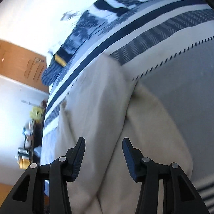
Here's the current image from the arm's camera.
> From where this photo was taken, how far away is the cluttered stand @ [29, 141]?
Roughly 117.9 cm
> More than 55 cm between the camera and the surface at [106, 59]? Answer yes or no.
No
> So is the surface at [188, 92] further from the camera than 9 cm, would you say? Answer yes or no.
Yes
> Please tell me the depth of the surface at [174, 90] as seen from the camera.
Roughly 15.0 cm
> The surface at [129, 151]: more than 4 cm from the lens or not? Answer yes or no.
Yes
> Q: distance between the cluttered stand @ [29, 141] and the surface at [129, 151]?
Roughly 171.3 cm
